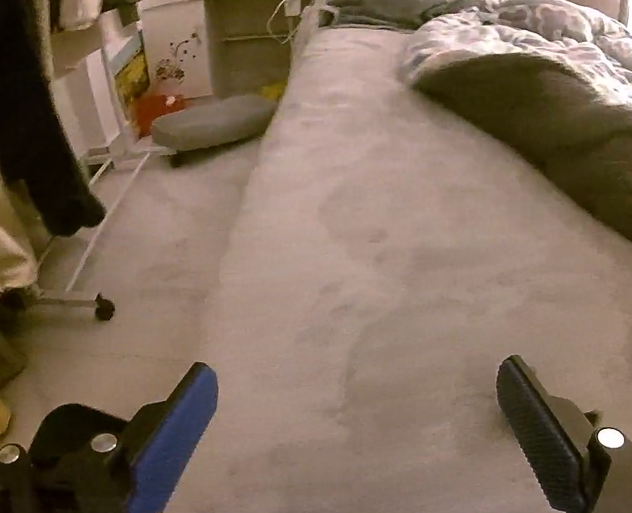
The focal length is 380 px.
Question: Who's closer to the camera, the surface at (167, 202) or the surface at (201, 46)?
Answer: the surface at (167, 202)

Question: How far does the surface at (512, 94) lie from the point of view of this shot? (Unit: millimetres) A rough figure will do.
Answer: 350 mm

Question: What's the range from the camera to the surface at (177, 35)? (Unit: millimetres) A rough figure will do.
Answer: 1308 mm

Question: What is the direct line distance between the surface at (377, 402) and the surface at (201, 46)? (Unit: millimetres) A rough figure will do.
Answer: 1598 mm

